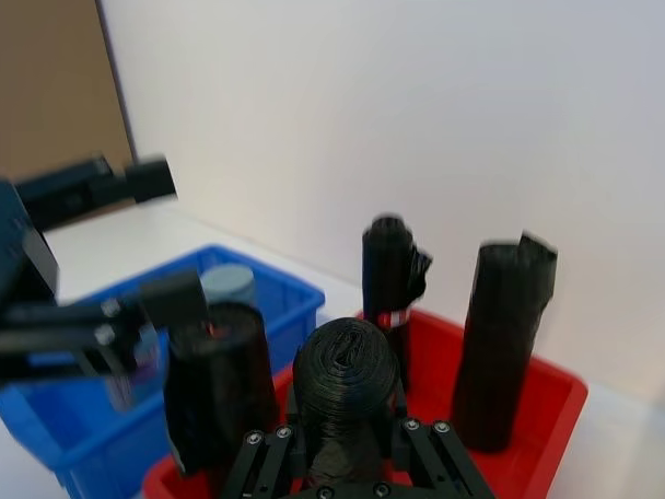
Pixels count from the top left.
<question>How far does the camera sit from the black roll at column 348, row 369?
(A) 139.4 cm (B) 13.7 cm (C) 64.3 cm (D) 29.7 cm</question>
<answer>B</answer>
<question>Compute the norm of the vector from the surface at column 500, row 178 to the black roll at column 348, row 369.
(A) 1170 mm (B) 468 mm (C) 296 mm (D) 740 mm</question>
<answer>C</answer>
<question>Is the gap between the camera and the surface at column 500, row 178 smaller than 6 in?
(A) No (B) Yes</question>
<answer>A</answer>
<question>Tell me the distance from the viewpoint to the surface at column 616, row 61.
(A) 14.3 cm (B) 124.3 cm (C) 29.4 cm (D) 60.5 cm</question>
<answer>C</answer>
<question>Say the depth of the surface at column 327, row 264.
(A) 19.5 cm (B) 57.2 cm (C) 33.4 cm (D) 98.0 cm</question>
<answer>B</answer>
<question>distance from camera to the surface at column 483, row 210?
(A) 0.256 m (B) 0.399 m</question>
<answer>B</answer>
